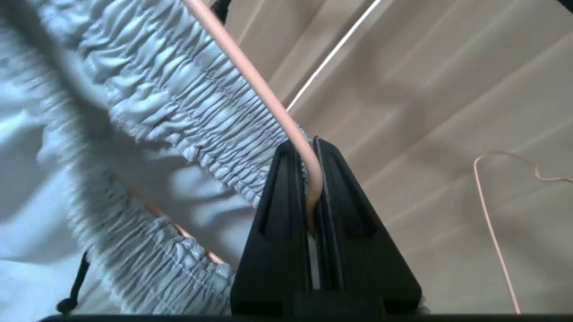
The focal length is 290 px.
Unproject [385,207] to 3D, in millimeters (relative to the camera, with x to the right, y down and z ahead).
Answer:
(231, 104, 661)

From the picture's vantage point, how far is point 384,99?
0.556 metres

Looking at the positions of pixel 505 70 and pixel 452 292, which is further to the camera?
pixel 452 292

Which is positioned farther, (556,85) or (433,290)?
(433,290)

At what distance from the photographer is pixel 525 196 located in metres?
0.497

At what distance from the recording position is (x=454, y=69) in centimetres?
47.4

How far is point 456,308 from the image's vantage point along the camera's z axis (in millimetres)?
689

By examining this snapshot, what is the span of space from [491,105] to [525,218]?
0.720 ft

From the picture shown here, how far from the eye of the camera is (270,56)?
2.114ft

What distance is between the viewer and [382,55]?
0.523m

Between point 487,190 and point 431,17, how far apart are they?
324 millimetres

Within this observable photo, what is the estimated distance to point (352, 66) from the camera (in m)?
0.560

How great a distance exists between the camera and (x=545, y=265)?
1.714ft

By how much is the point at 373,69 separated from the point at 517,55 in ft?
0.706

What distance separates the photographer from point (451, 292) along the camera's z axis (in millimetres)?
654

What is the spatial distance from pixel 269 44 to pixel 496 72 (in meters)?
0.422

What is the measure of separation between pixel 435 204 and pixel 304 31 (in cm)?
44.3

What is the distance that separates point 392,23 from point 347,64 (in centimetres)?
10.6

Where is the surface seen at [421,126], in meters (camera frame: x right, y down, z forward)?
(0.258, -0.066, 0.543)

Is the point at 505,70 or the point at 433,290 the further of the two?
the point at 433,290

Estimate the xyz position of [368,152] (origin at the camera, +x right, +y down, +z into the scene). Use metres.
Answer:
(0.181, -0.020, 0.624)
